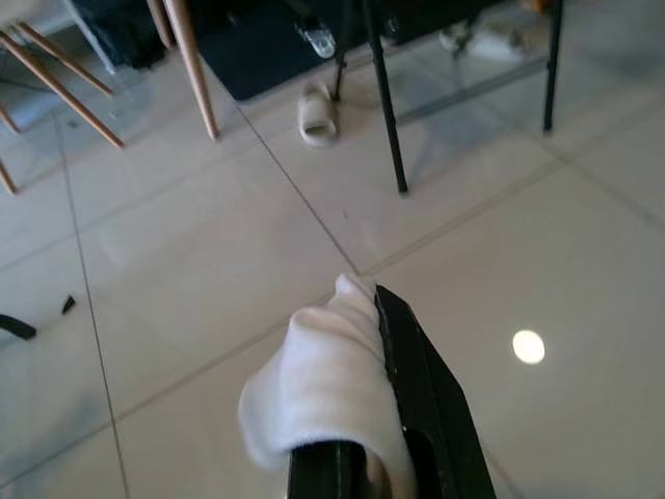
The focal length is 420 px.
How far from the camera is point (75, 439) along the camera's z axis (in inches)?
33.01

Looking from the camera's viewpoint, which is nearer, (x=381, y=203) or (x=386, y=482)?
(x=386, y=482)

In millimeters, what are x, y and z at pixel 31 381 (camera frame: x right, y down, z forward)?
(-655, 303, 920)

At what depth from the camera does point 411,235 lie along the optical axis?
0.929 m

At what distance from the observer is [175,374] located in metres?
0.859

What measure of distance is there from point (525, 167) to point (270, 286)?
648mm

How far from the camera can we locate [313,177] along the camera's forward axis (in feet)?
3.548

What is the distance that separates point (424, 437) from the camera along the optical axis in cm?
6.5

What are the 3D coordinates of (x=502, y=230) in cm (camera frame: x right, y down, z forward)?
(37.2, -2.9, 89.5)

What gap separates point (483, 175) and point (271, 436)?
100.4 cm

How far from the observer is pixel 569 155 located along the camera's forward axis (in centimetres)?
96.7

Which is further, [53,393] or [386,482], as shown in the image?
[53,393]

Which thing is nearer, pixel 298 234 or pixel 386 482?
pixel 386 482

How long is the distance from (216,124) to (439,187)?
25.76 inches

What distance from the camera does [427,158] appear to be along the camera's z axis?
1.041 m

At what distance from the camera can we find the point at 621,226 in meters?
0.859

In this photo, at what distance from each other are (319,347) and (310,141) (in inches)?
43.53

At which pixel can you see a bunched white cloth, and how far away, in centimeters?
(321,385), 7.1 centimeters
